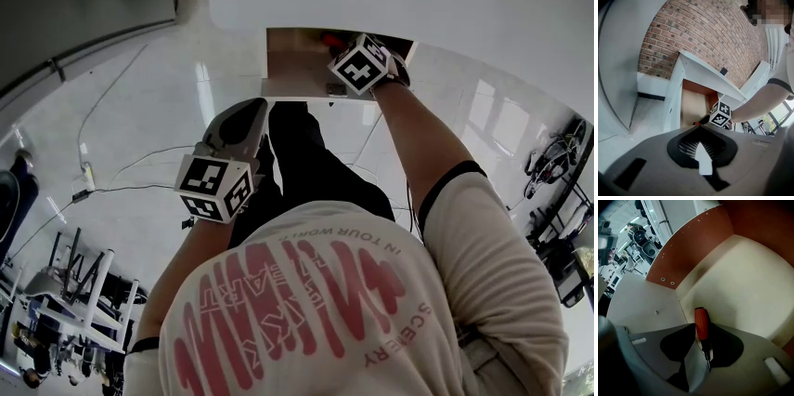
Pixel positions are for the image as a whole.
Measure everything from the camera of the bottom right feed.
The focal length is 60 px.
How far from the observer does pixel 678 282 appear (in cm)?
17.7

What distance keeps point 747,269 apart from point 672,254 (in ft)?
0.539

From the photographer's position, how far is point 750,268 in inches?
2.96

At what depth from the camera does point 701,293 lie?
0.438 ft

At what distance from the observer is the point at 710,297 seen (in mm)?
119

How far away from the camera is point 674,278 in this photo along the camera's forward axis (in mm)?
163

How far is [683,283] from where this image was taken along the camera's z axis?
176 mm

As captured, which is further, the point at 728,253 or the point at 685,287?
the point at 685,287

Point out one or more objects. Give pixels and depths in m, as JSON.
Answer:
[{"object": "open drawer", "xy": [754, 282], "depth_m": 0.070}, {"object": "screwdriver", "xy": [701, 327], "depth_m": 0.099}]

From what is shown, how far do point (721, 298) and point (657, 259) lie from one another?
0.543ft

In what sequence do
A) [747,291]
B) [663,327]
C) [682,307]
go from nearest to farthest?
[747,291]
[663,327]
[682,307]

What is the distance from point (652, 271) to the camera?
123mm

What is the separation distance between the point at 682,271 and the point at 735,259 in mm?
139

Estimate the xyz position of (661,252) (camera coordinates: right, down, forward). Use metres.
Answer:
(-0.078, -0.099, 0.099)

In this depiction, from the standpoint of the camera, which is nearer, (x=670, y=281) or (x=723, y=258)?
(x=723, y=258)

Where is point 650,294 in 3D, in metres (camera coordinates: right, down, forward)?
(-0.107, -0.008, 0.120)

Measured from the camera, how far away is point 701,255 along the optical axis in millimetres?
136

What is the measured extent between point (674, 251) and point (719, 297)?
0.467 feet
